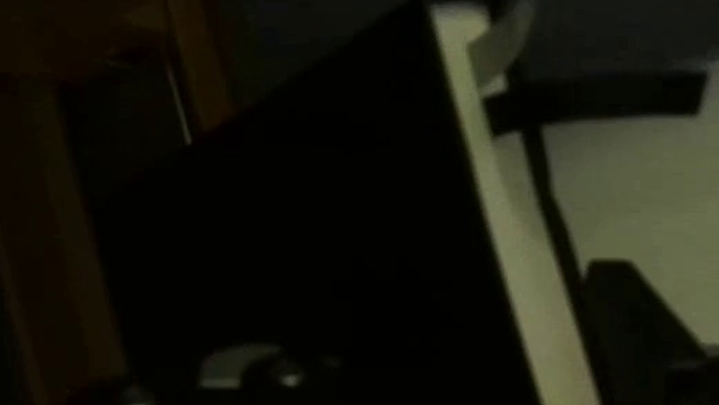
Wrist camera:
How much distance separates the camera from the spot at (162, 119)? 24.0 centimeters
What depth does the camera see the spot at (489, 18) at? 16.2 centimeters
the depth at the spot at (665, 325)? 14.6 centimeters
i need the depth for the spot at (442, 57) 15.2 centimeters
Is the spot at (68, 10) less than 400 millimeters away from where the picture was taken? yes
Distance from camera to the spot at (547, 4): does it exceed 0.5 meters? no
